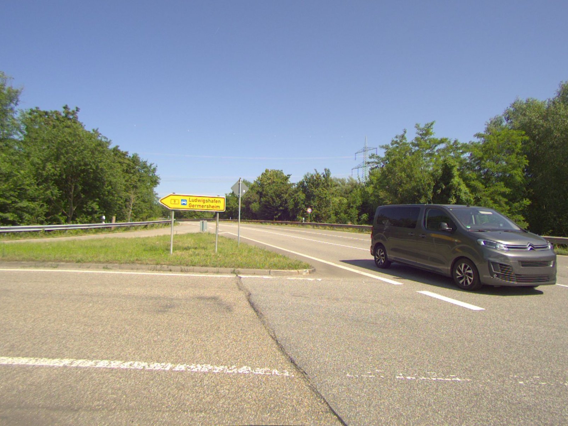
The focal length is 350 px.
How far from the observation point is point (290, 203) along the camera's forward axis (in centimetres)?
5768

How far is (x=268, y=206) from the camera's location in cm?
6801

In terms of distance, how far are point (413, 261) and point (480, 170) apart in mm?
28433

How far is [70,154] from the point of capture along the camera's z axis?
2797 cm

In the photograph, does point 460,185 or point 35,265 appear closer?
point 35,265

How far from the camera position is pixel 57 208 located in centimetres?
3050

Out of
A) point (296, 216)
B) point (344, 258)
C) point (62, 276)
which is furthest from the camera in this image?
point (296, 216)

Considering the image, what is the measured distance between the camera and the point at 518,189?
3580 cm

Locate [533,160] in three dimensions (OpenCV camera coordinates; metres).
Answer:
(22.86, -4.60, 33.13)

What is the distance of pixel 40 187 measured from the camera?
91.7 ft

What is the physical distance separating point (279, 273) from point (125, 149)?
63.8 meters

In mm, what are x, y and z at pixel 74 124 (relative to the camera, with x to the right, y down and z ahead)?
(-17702, -7194, 28822)

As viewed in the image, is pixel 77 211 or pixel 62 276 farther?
pixel 77 211

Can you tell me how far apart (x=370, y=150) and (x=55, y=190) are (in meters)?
35.6

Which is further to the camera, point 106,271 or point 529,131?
point 529,131

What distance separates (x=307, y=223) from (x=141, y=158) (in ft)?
159

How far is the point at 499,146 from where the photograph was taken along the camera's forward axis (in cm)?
3243

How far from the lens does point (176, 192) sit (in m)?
11.9

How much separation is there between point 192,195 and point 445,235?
794 centimetres

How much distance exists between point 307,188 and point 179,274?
1896 inches

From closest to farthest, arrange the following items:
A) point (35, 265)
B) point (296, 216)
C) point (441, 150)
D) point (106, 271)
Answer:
point (106, 271)
point (35, 265)
point (441, 150)
point (296, 216)

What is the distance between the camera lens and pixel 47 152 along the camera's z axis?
92.5ft

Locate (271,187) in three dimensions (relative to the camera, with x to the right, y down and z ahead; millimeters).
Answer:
(-2567, -4682, 68357)
